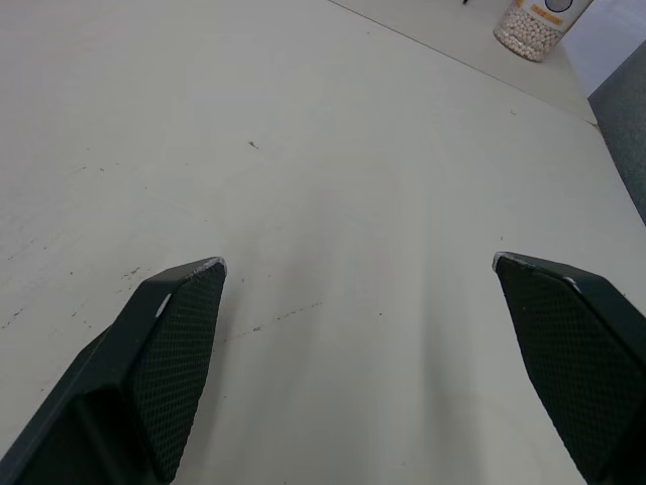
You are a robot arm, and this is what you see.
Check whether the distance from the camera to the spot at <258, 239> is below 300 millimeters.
yes
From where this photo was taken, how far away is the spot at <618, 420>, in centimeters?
6.1 centimeters
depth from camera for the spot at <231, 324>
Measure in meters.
0.116 meters
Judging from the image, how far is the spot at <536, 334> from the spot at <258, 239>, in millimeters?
88 millimeters
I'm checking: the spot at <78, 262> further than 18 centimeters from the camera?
no
